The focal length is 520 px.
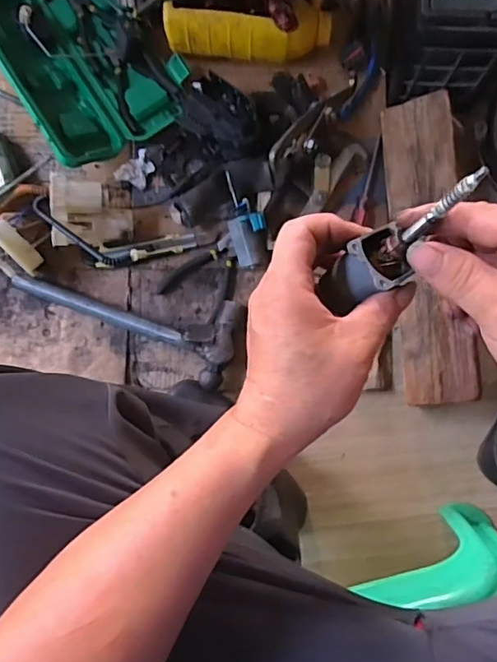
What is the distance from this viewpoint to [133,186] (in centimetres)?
75.2

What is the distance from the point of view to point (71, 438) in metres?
0.34

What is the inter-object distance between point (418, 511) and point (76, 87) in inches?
30.05

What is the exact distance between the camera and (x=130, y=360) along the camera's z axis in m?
0.73

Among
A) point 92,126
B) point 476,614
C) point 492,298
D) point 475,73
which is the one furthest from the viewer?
point 92,126

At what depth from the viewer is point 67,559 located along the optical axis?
29.1 cm

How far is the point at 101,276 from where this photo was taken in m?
0.75

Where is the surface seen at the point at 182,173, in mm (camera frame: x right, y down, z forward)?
(-95, -226, 750)

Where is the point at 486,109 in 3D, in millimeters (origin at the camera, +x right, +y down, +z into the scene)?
(321, -298, 699)

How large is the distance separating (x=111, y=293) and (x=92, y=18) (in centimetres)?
41.0

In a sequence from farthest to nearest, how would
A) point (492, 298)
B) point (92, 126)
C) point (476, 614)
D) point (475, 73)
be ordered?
point (92, 126) → point (475, 73) → point (476, 614) → point (492, 298)

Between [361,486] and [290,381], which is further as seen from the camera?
[361,486]

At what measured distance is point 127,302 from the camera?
0.74 meters

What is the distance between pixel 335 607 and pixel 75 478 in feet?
0.66

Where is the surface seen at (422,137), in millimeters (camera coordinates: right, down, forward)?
(227, -252, 678)

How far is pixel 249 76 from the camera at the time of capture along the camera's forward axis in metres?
0.76

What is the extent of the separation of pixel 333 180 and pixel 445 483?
1.439 ft

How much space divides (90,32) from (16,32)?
100 mm

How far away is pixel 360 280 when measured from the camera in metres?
0.30

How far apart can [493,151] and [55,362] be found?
668 millimetres

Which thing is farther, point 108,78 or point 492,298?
point 108,78

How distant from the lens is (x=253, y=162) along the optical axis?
28.13 inches
